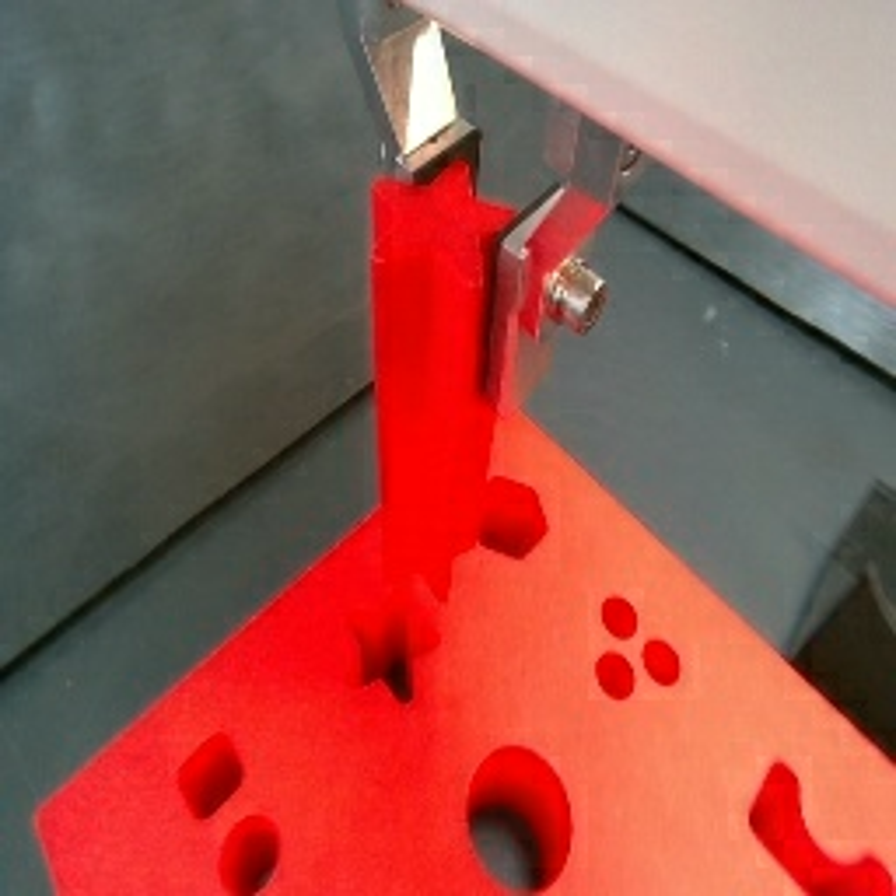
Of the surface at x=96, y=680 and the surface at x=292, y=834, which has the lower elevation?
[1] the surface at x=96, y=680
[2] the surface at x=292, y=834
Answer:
1
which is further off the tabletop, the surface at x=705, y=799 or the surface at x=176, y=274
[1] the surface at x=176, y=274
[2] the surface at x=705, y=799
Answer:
1
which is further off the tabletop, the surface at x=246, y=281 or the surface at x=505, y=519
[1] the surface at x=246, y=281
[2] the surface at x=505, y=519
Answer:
1
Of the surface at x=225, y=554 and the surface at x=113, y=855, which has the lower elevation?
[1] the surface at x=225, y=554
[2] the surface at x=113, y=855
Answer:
1
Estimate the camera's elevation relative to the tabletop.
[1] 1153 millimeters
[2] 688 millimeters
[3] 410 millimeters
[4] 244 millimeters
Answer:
4
